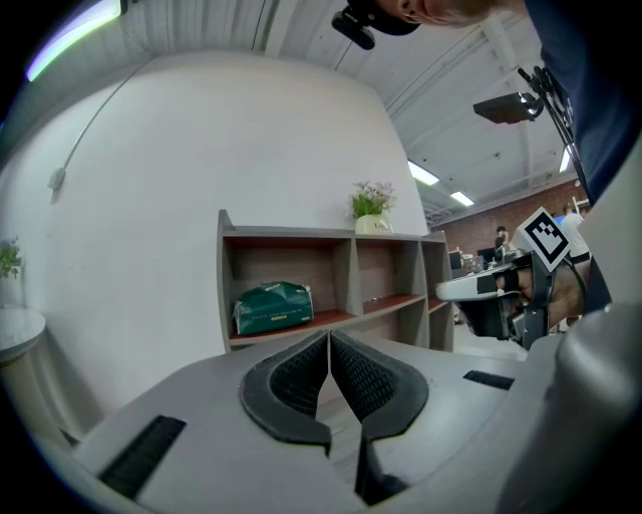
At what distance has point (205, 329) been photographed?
334mm

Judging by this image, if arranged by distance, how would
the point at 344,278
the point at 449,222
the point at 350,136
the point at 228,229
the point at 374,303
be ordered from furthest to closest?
the point at 449,222, the point at 350,136, the point at 374,303, the point at 344,278, the point at 228,229

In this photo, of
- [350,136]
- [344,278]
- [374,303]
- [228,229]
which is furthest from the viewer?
[350,136]

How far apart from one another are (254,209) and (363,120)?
86.0 cm

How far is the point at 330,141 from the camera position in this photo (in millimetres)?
590

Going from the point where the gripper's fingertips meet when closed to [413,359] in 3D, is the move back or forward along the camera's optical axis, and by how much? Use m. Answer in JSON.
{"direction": "back", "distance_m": 0.054}

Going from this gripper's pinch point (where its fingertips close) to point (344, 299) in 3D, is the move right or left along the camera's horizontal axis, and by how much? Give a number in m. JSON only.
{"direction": "right", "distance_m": 0.055}

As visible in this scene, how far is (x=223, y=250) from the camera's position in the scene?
27.6cm

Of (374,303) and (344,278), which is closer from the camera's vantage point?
(344,278)

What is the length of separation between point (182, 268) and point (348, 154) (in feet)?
2.537

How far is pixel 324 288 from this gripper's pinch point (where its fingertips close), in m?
0.373

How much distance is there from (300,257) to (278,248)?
0.243 ft

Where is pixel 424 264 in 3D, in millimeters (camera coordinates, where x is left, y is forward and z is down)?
(-537, 714, 42)

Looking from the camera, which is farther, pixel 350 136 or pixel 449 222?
pixel 449 222

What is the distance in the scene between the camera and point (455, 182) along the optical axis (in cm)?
201.9

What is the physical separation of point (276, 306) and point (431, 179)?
89.72 inches

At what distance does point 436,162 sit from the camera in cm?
167.2

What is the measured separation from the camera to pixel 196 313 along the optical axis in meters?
0.332

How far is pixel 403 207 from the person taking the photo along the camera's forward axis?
27.67 inches

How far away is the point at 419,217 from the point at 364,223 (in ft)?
1.669

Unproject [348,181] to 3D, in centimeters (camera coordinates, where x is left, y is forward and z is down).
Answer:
(-10.5, 58.8, -31.4)

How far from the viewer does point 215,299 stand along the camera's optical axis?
358 mm

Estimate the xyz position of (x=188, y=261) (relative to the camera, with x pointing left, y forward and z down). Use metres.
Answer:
(0.380, 0.343, 0.014)

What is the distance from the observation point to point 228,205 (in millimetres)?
406

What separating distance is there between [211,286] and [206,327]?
11.8cm

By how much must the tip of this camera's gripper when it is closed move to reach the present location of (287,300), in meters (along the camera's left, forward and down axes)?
(0.086, 0.206, 0.042)

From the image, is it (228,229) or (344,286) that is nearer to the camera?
(228,229)
